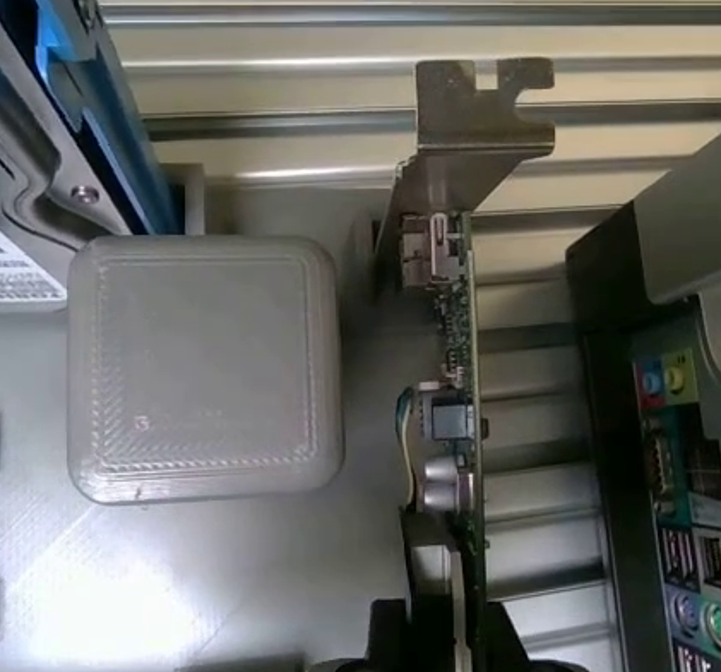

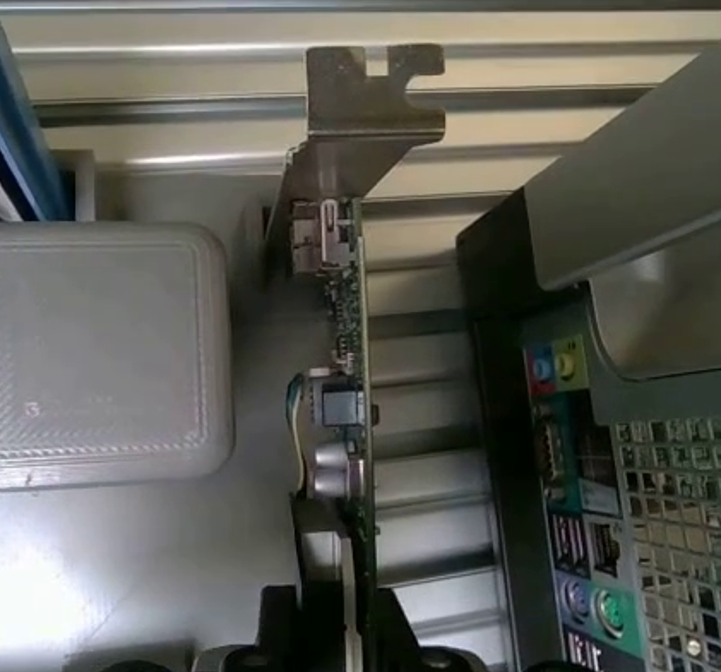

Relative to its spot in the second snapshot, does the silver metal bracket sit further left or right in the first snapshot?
right

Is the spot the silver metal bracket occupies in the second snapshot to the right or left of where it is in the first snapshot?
left

